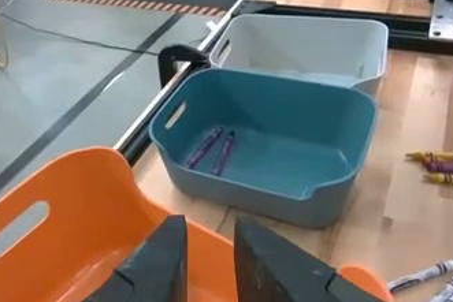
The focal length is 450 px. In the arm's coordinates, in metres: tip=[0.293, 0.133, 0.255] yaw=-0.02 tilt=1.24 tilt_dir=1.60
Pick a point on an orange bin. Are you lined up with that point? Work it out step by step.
Orange bin: at (19, 289)
Where the gripper would land if lowered vertically: below the picture
Gap right in the picture ~ -0.167 m
Gap up in the picture ~ 0.145 m
Picture right, in the arm's axes = (cos(yaw), sin(yaw)) = (cos(-0.02), sin(-0.02)) = (1.000, -0.020)
Picture up, in the arm's axes = (-sin(yaw), cos(yaw)) = (0.020, 1.000)
Move = gap right * picture right + gap up * picture up = -0.167 * (1.000, -0.020) + 0.145 * (0.020, 1.000) = (-0.164, 0.148) m
Target = tip + move = (0.293, 0.133) + (-0.164, 0.148) = (0.129, 0.281) m
Length of the move = sqrt((-0.164)**2 + 0.148**2) = 0.221 m
Lined up (within 0.02 m)? 0.221 >= 0.02, so no
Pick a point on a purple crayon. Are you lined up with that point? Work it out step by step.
Purple crayon: at (216, 131)
Where the gripper would land if lowered vertically: below the picture
Gap right in the picture ~ 0.013 m
Gap up in the picture ~ 0.365 m
Picture right, in the arm's axes = (cos(yaw), sin(yaw)) = (cos(-0.02), sin(-0.02)) = (1.000, -0.020)
Picture up, in the arm's axes = (-sin(yaw), cos(yaw)) = (0.020, 1.000)
Move = gap right * picture right + gap up * picture up = 0.013 * (1.000, -0.020) + 0.365 * (0.020, 1.000) = (0.020, 0.365) m
Target = tip + move = (0.293, 0.133) + (0.020, 0.365) = (0.313, 0.498) m
Length of the move = sqrt(0.020**2 + 0.365**2) = 0.366 m
Lined up (within 0.02 m)? 0.366 >= 0.02, so no
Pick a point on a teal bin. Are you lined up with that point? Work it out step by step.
Teal bin: at (299, 122)
Where the gripper would land if lowered vertically: below the picture
Gap right in the picture ~ 0.104 m
Gap up in the picture ~ 0.339 m
Picture right, in the arm's axes = (cos(yaw), sin(yaw)) = (cos(-0.02), sin(-0.02)) = (1.000, -0.020)
Picture up, in the arm's axes = (-sin(yaw), cos(yaw)) = (0.020, 1.000)
Move = gap right * picture right + gap up * picture up = 0.104 * (1.000, -0.020) + 0.339 * (0.020, 1.000) = (0.111, 0.337) m
Target = tip + move = (0.293, 0.133) + (0.111, 0.337) = (0.404, 0.470) m
Length of the move = sqrt(0.111**2 + 0.337**2) = 0.355 m
Lined up (within 0.02 m)? 0.355 >= 0.02, so no
